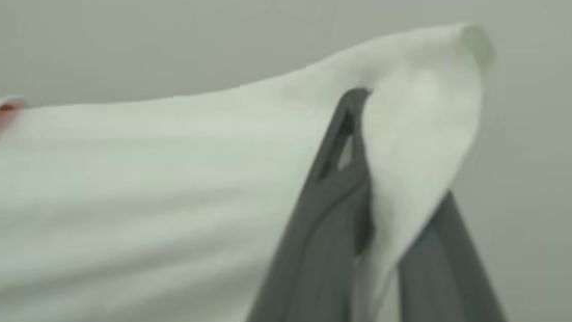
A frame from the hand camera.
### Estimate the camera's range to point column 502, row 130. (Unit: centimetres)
43.6 cm

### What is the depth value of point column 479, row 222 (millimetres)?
480 mm

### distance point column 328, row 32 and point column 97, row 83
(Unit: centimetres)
20.9 cm

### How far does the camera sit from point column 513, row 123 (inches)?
17.0 in

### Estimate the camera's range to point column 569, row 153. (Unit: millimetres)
436 mm

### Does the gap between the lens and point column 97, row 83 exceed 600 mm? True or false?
false

